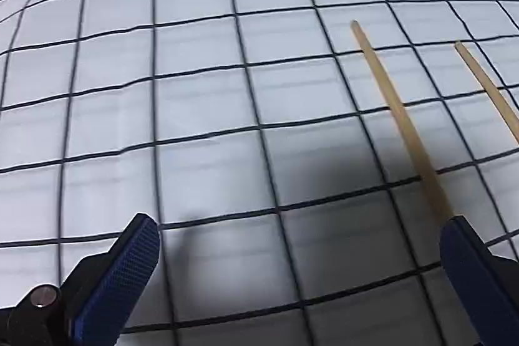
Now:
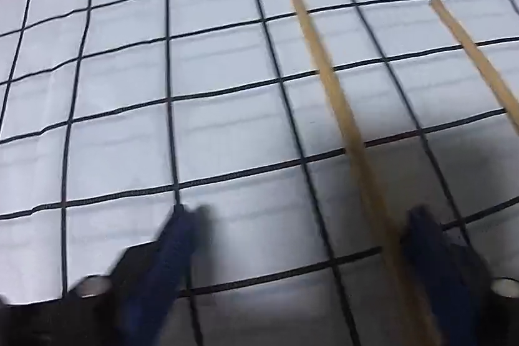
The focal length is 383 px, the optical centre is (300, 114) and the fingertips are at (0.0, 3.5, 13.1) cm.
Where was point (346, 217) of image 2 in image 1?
[423, 236]
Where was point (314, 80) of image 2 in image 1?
[387, 114]
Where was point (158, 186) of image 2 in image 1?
[257, 210]
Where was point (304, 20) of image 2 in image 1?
[371, 57]
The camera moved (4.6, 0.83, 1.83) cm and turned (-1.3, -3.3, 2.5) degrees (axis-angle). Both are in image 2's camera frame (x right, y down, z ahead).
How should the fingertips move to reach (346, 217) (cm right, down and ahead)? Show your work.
Match in image 1: (423, 236)
Lens distortion: too large to triangulate
Estimated depth: about 12.6 cm
Right of the camera = (x - centre x) * depth / focal length = (346 - 300) * 12.6 / 383 = 1.5 cm
Down from the camera = (y - centre y) * depth / focal length = (217 - 114) * 12.6 / 383 = 3.4 cm
Offset = (right, down, depth) - fingertips = (1.5, 3.4, 12.6) - (0.0, 3.5, 13.1) = (1.5, -0.1, -0.5) cm
Between the fingers? yes
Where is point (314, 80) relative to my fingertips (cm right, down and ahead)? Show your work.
Match in image 1: (387, 114)
Lens distortion: small
Without the rotation = (387, 114) rotated by (1.3, 3.3, -2.5) degrees = (410, 101)
Disparity in x = 410 - 314 = 96 px
Pixels from centre = 410 - 300 = 110 px
Depth = (focal length * move right - pixels from centre * move ahead) / disparity = (383 * 4.6 - 110 * 1.83) / 96 = (1761.8 - 201.3) / 96 = 1560.5 / 96 = 16.3 cm
Right of the camera = (x - centre x) * depth / focal length = (314 - 300) * 16.3 / 383 = 0.6 cm
Down from the camera = (y - centre y) * depth / focal length = (80 - 114) * 16.3 / 383 = -1.4 cm
Offset = (right, down, depth) - fingertips = (0.6, -1.4, 16.3) - (0.0, 3.5, 13.1) = (0.6, -4.9, 3.2) cm
Between the fingers? no
